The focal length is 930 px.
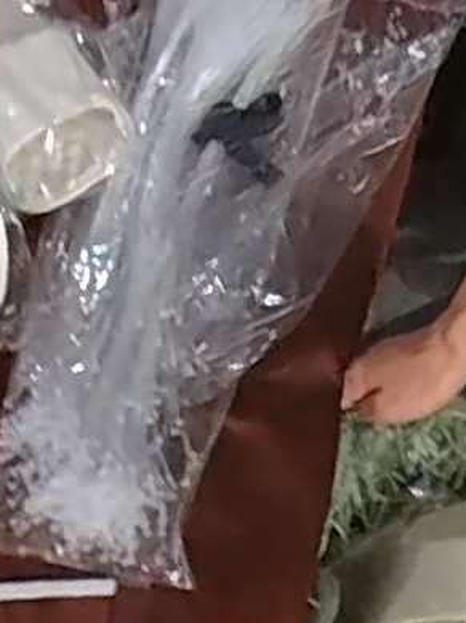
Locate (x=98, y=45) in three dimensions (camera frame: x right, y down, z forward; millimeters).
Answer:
(-95, -187, 700)

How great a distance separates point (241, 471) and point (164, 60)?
0.999 feet

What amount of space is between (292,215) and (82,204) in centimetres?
13.7

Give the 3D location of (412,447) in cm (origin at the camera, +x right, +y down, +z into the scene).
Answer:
(12.0, 9.1, 61.7)

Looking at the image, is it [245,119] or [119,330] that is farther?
[245,119]

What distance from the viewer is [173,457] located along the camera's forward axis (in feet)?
1.855

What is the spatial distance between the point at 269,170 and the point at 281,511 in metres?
0.228

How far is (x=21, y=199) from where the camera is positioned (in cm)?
66.2

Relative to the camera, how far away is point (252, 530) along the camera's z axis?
0.542 m

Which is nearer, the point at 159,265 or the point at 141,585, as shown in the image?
the point at 141,585

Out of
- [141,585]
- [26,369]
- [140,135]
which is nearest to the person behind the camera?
[141,585]

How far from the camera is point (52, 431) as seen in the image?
21.74 inches

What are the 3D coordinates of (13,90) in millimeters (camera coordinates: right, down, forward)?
(-138, -137, 617)

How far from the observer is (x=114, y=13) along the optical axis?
2.337 feet

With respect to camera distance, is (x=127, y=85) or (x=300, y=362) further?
(x=127, y=85)

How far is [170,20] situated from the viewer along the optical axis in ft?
2.299

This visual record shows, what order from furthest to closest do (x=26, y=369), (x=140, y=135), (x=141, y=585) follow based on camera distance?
1. (x=140, y=135)
2. (x=26, y=369)
3. (x=141, y=585)

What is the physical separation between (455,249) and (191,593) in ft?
3.958

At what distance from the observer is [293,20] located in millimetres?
694

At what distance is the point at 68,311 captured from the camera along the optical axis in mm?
612

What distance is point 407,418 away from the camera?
1.911 feet

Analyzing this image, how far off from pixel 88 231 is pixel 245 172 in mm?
110

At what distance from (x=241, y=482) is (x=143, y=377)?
8.9 cm
